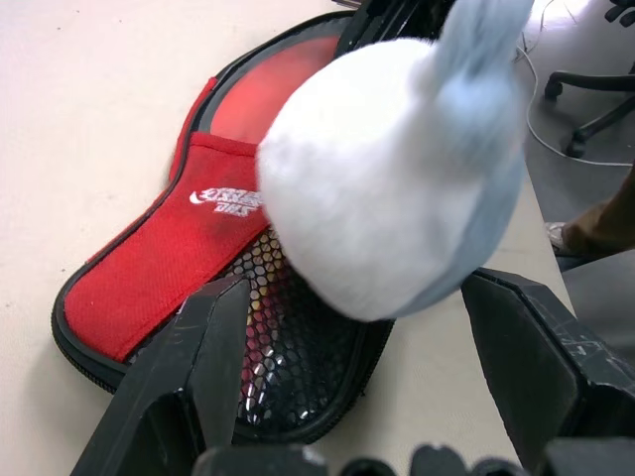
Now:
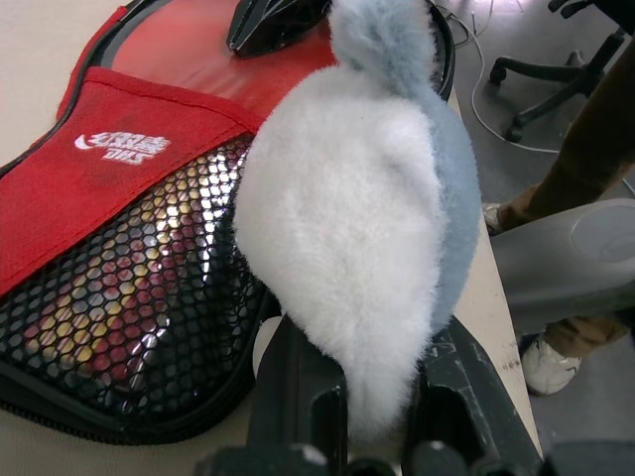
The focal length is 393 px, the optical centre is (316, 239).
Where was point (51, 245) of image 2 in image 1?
[184, 286]
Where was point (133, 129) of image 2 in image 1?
[235, 185]
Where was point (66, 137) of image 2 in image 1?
[182, 194]
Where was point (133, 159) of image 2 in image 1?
[240, 211]
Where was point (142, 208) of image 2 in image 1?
[252, 253]
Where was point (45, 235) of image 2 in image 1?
[178, 278]
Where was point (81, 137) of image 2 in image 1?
[194, 193]
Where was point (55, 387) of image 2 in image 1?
hidden
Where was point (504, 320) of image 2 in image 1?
hidden
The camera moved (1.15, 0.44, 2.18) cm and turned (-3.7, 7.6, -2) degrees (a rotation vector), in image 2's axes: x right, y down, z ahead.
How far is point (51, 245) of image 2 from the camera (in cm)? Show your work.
Same point in image 1: (184, 286)
Lens distortion: small
With the camera's turn undone = (184, 286) rotated by (3.7, -7.6, 2) degrees = (123, 257)
Shift in x = 123 - 51 = 72 px
Pixels from centre = 123 - 316 = -193 px
Depth = (focal length · move right - pixels from centre · move ahead) / shift = (393 · 1.15 - (-193) · 2.18) / 72 = (451.95 - (-420.74)) / 72 = 872.69 / 72 = 12.1 cm
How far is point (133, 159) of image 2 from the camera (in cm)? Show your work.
Same point in image 1: (240, 211)
Lens distortion: small
With the camera's turn undone = (240, 211) rotated by (3.7, -7.6, 2) degrees = (185, 180)
Shift in x = 185 - 133 = 52 px
Pixels from centre = 185 - 316 = -131 px
Depth = (focal length · move right - pixels from centre · move ahead) / shift = (393 · 1.15 - (-131) · 2.18) / 52 = (451.95 - (-285.58)) / 52 = 737.53 / 52 = 14.2 cm
